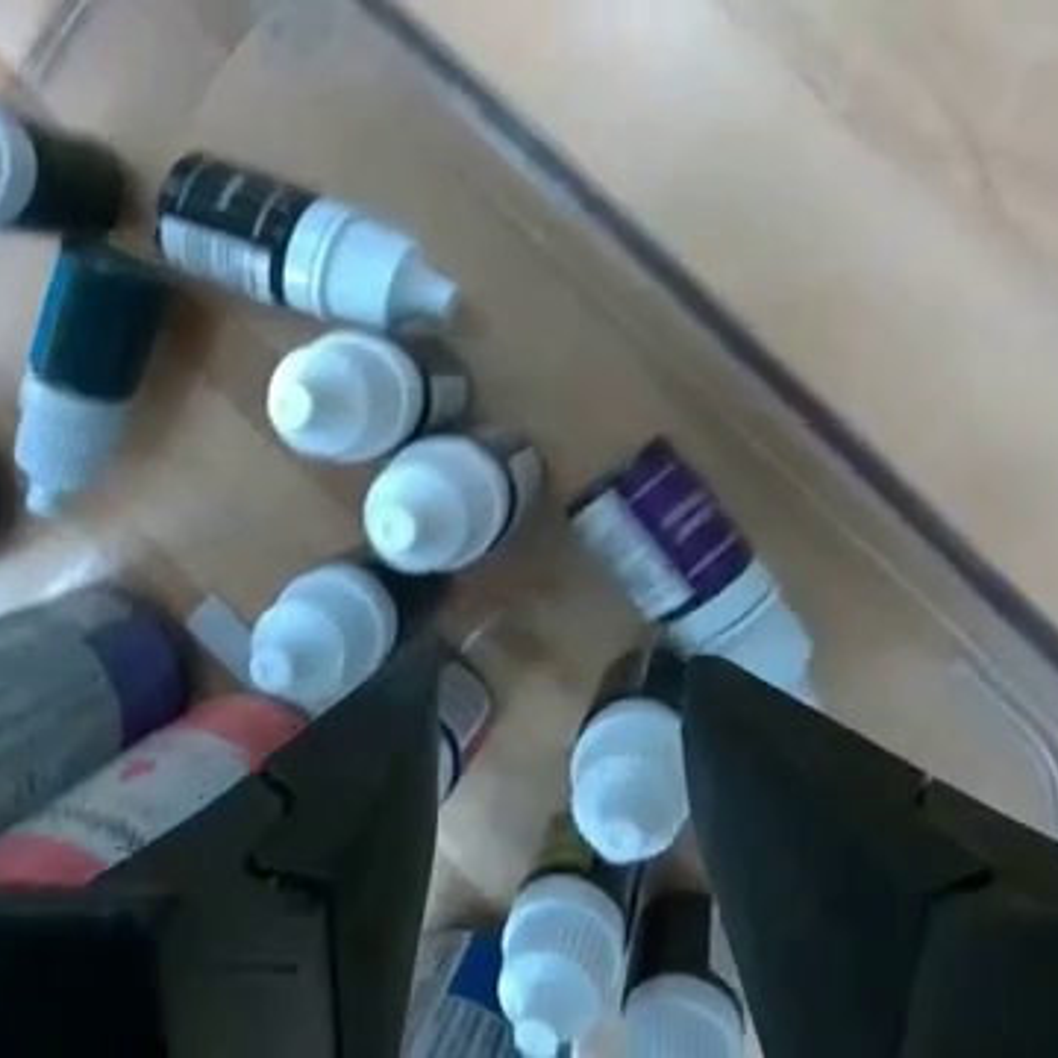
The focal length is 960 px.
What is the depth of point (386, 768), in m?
0.07
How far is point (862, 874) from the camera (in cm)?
6.8
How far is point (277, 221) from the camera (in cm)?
14.1
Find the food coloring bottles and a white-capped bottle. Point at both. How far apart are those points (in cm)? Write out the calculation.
Food coloring bottles: at (377, 395), depth ≈ 12.7 cm
White-capped bottle: at (630, 771), depth ≈ 12.5 cm
Difference across the image ≈ 6.0 cm
Depth difference = 12.7 − 12.5 = 0.2 cm
Distance = √(difference across the image² + depth difference²) = √(6.0² + 0.2²) = 6.0 cm
